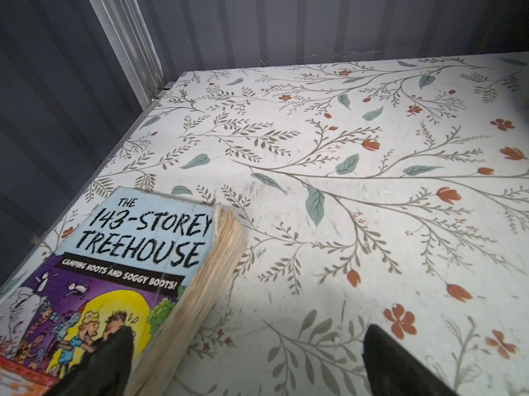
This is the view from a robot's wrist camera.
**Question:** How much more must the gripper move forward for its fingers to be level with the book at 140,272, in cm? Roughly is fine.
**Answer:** 5

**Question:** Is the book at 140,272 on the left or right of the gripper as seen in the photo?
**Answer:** left

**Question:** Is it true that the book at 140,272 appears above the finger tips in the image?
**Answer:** yes

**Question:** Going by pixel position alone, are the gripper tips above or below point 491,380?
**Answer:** above

